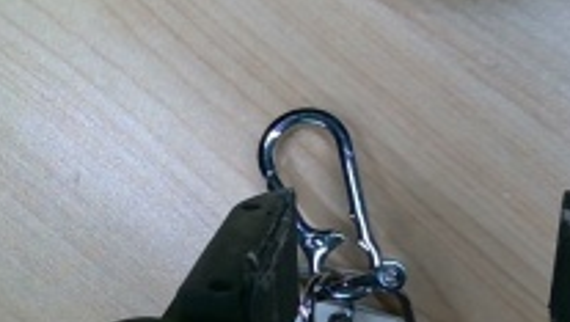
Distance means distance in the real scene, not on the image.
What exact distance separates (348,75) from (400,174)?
2.6cm

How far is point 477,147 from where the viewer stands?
0.14 metres

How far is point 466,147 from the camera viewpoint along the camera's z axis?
13.5 centimetres

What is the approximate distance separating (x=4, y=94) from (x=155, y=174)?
4.2 centimetres

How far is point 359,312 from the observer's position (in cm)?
12.4

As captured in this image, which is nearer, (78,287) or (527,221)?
(527,221)

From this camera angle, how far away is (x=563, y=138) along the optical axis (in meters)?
0.13

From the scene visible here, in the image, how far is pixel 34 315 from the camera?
0.16 metres

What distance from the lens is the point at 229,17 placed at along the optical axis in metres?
0.15

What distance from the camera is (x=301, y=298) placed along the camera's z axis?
0.410 ft

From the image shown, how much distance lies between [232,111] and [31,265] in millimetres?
63

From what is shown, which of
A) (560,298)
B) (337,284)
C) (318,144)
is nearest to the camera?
(560,298)

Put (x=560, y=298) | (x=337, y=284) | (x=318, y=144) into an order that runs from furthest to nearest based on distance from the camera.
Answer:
1. (x=318, y=144)
2. (x=337, y=284)
3. (x=560, y=298)

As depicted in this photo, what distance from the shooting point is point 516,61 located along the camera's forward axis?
0.437ft

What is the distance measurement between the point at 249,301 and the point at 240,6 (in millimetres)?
91

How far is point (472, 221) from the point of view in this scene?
5.29 inches

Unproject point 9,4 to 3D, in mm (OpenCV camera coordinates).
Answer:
(-65, -37, 159)

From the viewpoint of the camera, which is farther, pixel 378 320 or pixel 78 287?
pixel 78 287

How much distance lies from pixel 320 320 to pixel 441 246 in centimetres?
3.5

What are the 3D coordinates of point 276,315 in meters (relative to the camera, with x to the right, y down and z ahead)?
(-0.001, 0.022, 0.085)

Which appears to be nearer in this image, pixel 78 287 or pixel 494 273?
pixel 494 273

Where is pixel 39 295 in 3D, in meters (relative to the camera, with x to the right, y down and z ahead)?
(-0.060, 0.034, 0.156)
